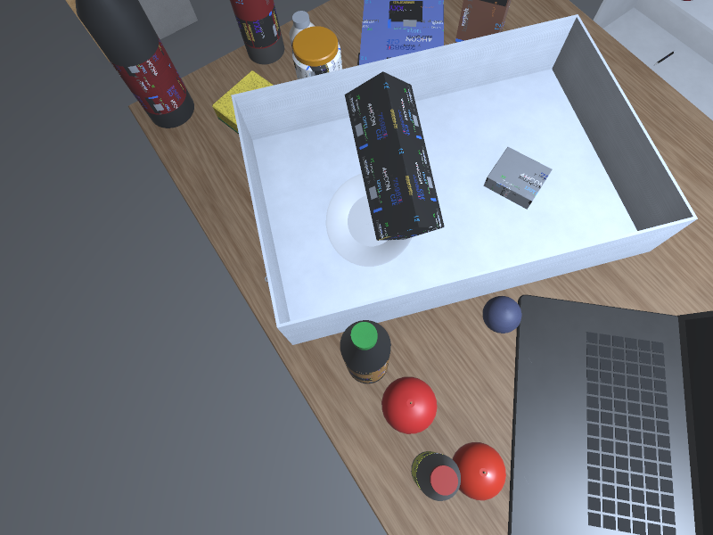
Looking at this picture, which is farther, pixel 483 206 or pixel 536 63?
pixel 536 63

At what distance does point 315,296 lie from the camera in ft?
2.433

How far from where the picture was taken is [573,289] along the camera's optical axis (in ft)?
2.397

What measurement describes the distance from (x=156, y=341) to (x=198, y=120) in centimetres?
90.4

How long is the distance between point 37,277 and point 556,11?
1.774 m

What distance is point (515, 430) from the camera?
25.59 inches

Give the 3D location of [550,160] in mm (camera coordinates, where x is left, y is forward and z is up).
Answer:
(-345, 812, 191)

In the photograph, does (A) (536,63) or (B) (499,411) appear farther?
(A) (536,63)

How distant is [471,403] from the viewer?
67.7cm

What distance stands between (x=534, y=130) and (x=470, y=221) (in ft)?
0.737

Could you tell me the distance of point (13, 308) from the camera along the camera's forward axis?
1.579 metres

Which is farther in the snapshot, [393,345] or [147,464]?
[147,464]

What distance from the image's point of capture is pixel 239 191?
32.28 inches

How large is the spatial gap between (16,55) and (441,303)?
7.482 feet

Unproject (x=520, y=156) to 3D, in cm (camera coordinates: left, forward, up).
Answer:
(-28.0, 78.2, 19.0)

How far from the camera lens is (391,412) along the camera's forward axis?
24.32 inches

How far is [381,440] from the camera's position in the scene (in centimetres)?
66.4
